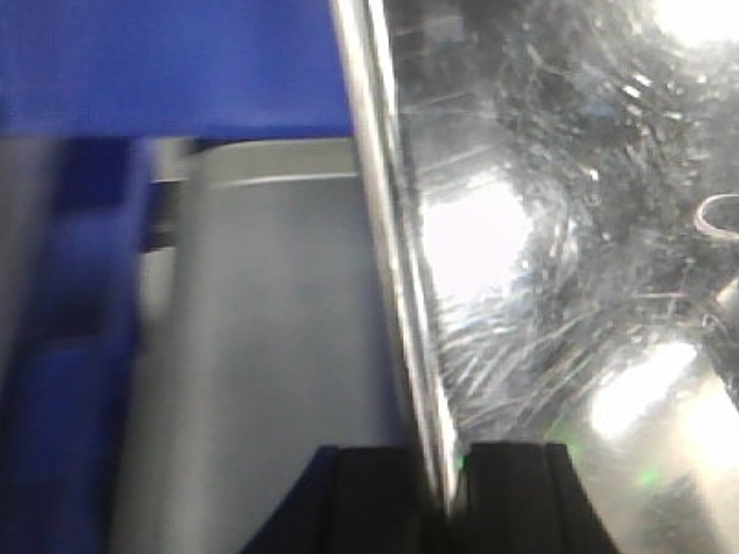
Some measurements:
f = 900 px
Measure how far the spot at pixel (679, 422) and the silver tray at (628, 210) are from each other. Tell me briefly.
Around 4.7cm.
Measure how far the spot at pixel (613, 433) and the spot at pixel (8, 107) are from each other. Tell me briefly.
Around 25.1cm.
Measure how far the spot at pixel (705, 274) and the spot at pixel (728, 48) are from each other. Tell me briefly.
Around 4.2cm.
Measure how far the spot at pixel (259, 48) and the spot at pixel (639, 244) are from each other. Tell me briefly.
Around 20.7cm.
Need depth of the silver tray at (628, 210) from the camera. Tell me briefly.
It's 16.3cm away.
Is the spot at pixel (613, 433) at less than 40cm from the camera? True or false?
true
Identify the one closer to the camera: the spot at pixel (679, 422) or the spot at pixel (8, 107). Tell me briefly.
I'd say the spot at pixel (679, 422).
